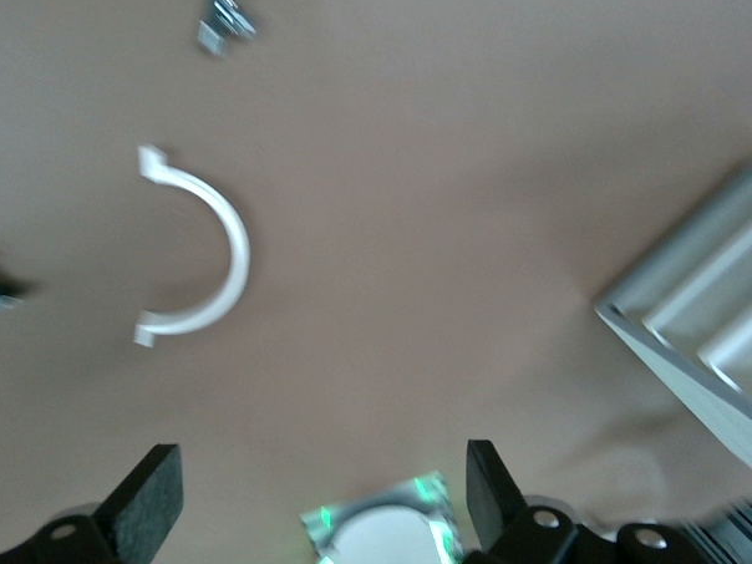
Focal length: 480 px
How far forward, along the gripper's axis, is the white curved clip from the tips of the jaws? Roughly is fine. about 323 millimetres
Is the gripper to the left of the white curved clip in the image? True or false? false
